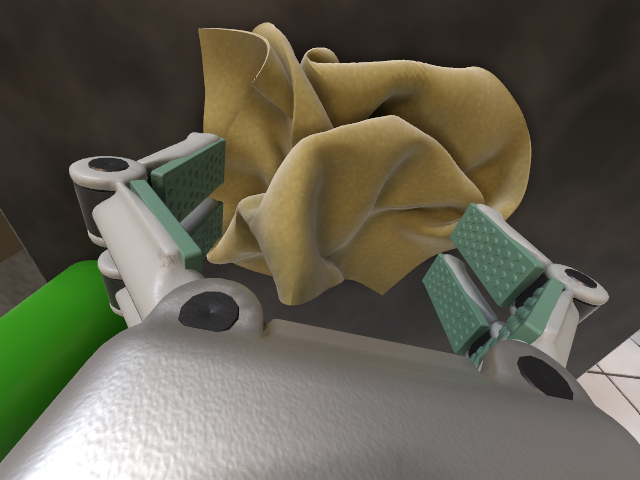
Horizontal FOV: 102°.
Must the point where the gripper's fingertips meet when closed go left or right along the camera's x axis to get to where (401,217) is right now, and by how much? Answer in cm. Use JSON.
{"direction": "right", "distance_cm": 4.6}

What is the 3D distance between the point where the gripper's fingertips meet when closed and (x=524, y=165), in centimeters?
10.6

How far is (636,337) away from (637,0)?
833 mm

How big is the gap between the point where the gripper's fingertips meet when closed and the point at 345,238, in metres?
0.03

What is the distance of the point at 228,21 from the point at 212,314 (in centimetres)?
14.9

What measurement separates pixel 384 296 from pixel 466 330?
117 mm

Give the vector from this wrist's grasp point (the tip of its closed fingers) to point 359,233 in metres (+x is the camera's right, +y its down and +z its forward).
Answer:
(0.019, 0.005, 0.055)

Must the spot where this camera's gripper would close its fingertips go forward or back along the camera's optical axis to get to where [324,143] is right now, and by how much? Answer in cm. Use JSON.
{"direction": "back", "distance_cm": 1.8}

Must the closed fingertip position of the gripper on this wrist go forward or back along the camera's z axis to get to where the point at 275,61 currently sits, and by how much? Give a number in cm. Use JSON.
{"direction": "back", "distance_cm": 2.3}

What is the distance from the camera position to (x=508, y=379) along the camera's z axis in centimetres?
4.2

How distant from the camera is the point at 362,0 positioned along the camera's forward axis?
0.12m

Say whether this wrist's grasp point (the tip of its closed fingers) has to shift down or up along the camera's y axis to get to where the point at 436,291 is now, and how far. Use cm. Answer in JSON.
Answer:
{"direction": "down", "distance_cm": 3.6}

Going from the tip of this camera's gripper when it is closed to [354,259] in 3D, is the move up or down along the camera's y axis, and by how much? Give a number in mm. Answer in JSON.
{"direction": "down", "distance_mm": 25}

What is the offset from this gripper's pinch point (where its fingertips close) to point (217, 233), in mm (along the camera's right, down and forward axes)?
(-60, 7, 1)

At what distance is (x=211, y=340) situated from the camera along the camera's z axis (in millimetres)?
34

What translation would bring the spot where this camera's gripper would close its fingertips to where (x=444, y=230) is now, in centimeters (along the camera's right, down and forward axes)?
(6.8, 0.4, 3.2)

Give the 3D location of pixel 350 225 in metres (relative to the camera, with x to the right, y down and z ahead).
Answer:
(0.017, -0.008, 0.144)

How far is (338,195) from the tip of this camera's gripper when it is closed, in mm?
13

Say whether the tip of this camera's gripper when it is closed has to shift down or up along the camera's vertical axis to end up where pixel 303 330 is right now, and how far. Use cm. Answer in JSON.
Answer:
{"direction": "down", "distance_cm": 2.6}

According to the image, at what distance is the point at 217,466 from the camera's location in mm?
24
